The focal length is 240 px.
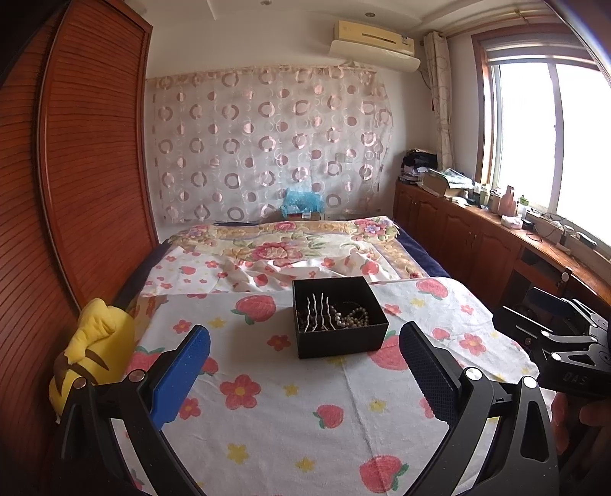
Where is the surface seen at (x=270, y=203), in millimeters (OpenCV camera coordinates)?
(-323, -519, 2136)

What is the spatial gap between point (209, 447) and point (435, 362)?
259 millimetres

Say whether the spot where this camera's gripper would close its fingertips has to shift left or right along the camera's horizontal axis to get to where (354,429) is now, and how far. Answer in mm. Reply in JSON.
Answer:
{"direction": "right", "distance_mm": 57}

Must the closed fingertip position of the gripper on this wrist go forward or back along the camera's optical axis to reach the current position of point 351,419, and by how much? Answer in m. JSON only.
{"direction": "forward", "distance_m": 0.098}

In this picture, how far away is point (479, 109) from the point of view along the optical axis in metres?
1.26

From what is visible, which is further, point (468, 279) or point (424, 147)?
point (424, 147)

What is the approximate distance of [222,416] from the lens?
0.23 metres

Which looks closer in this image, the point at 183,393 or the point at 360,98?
the point at 183,393

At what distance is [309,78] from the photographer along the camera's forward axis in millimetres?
1625

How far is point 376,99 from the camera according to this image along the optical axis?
1.77 metres

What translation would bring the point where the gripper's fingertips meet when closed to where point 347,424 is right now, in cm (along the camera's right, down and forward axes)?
(5.0, 15.9, 9.2)

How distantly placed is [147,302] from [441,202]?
6.302 feet

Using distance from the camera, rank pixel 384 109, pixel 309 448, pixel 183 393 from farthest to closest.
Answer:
pixel 384 109
pixel 309 448
pixel 183 393

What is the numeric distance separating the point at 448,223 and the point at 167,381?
6.169 feet

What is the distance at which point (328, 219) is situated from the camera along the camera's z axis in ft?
7.41

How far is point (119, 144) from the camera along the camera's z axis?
2.378 ft

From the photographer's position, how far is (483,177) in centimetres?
148.7

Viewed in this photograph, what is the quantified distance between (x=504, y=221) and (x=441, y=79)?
146.3 cm

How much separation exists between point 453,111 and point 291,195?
183.3 cm

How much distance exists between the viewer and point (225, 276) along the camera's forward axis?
1.00 meters

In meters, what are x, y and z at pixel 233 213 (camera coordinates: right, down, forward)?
(-0.678, -0.430, 2.111)

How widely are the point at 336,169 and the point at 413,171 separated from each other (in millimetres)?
752

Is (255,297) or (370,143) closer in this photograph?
(255,297)

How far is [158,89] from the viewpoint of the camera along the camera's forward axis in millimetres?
1398

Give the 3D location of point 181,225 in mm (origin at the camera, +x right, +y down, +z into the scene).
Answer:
(-1209, -336, 2056)

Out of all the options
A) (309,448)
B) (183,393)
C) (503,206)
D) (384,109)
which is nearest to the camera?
(183,393)

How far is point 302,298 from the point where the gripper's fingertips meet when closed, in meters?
0.28
